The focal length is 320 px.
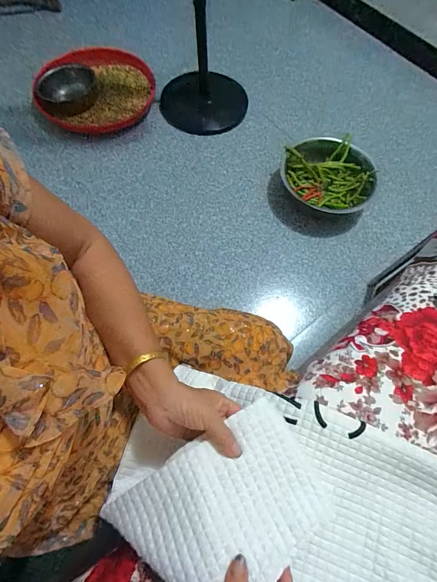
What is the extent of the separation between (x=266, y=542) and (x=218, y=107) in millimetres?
1346

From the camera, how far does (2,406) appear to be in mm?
199

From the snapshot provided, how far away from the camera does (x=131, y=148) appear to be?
3.742 ft

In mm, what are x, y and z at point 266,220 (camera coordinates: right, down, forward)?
(161, -238, 1064)

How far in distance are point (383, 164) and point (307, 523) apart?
1207mm

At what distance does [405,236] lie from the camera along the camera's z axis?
1068 mm

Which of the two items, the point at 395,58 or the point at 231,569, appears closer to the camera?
the point at 231,569

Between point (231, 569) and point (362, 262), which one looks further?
point (362, 262)

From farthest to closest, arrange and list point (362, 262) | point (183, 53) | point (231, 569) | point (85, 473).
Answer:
point (183, 53) > point (362, 262) > point (85, 473) > point (231, 569)

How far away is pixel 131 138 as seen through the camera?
1149 mm

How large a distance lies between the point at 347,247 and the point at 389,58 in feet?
2.955

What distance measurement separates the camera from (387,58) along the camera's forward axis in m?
1.299

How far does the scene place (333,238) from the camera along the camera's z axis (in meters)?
1.040

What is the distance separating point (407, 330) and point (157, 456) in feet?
1.289

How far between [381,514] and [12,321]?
1.439ft

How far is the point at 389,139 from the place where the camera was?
3.942ft

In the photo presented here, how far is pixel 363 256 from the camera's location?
1.037 meters

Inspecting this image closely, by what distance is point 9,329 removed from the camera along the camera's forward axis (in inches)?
8.70

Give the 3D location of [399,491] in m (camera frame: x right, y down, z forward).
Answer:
(0.215, 0.239, 0.376)

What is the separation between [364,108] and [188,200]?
2.632 feet

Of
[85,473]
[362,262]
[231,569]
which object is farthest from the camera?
[362,262]

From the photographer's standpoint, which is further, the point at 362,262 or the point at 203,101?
the point at 203,101

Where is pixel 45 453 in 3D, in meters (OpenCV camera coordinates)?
(-0.127, 0.119, 0.231)
